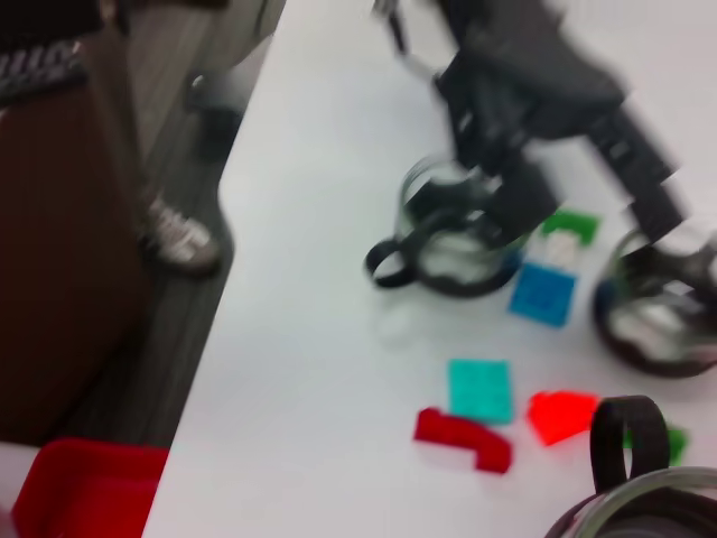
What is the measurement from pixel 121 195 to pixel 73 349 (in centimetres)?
25.5

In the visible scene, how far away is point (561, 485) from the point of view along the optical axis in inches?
13.31

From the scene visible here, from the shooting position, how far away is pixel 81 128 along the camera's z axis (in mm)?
908

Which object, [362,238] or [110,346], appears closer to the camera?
[362,238]

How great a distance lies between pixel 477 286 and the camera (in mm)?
382

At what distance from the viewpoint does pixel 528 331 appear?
388 millimetres

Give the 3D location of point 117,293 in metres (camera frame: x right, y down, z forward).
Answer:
(-0.415, 0.033, 1.144)

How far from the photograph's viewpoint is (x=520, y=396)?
1.196 feet

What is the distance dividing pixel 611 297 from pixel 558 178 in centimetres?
11.9

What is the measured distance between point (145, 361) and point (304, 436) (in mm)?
960

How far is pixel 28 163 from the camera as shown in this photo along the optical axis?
0.84 metres

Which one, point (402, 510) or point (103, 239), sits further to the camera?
point (103, 239)

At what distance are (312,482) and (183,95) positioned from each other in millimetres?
1462

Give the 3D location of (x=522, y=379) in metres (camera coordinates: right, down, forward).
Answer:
(0.086, 0.058, 0.370)

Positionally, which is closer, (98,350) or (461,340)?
(461,340)

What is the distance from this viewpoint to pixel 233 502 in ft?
1.05

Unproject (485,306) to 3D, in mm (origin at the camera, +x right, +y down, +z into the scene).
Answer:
(71, 19, 397)

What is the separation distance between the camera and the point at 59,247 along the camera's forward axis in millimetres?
958

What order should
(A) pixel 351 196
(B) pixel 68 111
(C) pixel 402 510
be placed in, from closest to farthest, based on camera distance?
1. (C) pixel 402 510
2. (A) pixel 351 196
3. (B) pixel 68 111

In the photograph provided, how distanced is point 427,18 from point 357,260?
253mm

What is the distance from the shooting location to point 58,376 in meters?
1.07

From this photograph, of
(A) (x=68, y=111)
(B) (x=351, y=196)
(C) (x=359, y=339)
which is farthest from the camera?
(A) (x=68, y=111)

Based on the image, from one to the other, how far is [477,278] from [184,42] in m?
1.57
